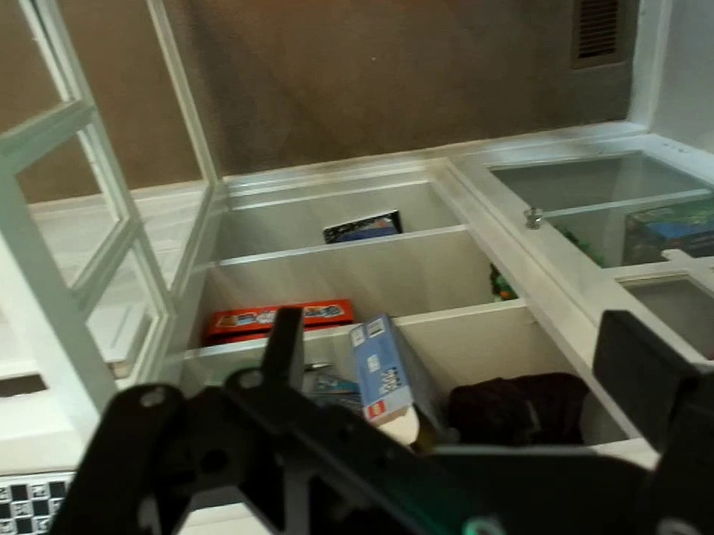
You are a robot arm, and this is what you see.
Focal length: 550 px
(1) In this image, is pixel column 34, row 108 over 1.9 metres away from the camera?
Solution: no
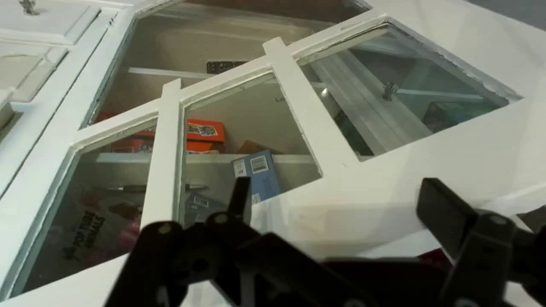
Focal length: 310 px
(2) In this image, is pixel column 80, row 96 over 0.2 metres away from the camera?
Solution: yes
